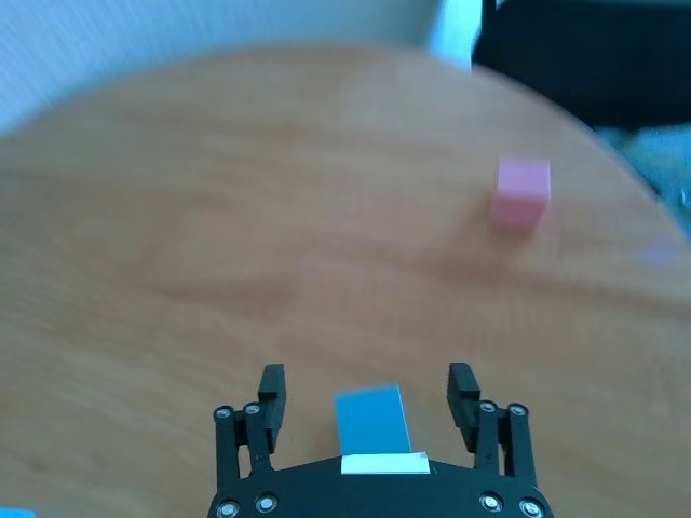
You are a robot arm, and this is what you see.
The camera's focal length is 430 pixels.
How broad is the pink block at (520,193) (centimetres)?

3.1cm

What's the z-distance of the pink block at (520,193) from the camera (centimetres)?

24.9cm

